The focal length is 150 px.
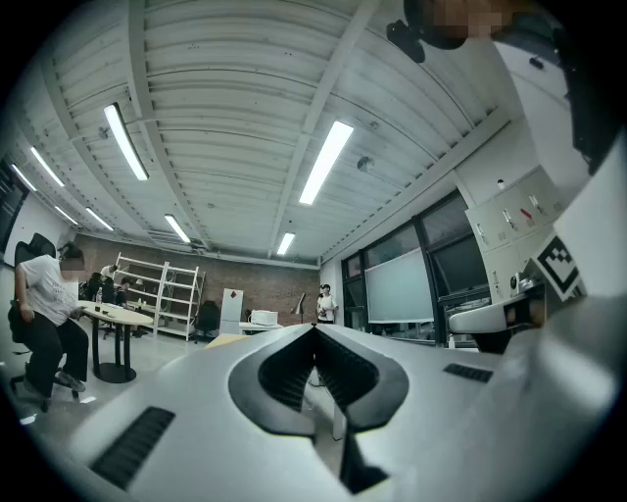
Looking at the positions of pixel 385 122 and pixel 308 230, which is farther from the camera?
pixel 308 230

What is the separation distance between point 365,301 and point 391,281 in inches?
33.29

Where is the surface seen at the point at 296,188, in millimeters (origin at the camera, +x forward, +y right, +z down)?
(2305, -267, -1025)

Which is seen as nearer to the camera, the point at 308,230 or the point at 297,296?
the point at 308,230

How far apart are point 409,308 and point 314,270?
362.0 centimetres

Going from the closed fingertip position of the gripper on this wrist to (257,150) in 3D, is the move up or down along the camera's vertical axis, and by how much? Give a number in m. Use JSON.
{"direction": "up", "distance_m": 1.362}

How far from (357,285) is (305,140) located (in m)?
3.515

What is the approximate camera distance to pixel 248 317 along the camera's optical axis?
3.617 metres

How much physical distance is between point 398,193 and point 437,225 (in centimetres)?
88.5

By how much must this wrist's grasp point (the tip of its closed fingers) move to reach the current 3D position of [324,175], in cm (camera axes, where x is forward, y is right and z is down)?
(151.7, 13.4, -95.4)

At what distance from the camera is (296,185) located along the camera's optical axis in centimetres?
224.9

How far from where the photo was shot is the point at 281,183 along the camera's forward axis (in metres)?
2.197

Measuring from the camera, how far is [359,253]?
3.882m

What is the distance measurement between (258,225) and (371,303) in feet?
10.613

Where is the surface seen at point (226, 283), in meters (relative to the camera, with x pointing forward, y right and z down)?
(4.251, -2.716, 1.029)

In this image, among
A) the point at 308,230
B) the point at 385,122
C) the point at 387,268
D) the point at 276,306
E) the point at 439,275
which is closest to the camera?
the point at 385,122

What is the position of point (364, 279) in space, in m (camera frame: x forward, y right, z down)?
(3.534, 1.298, 0.712)

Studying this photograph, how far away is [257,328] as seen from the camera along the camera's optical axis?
2.381 metres

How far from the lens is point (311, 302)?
5.023 m

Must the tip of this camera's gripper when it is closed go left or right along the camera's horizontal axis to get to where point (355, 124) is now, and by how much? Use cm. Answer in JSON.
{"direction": "right", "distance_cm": 46.3}

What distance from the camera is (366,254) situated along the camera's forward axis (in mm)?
3778

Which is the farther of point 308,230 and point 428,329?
point 308,230

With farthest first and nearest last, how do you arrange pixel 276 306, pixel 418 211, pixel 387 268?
pixel 276 306
pixel 387 268
pixel 418 211

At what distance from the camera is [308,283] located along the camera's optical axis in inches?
205.91

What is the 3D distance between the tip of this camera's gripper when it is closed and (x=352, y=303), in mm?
4257

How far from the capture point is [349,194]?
7.911ft

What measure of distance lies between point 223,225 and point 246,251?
5.017 feet
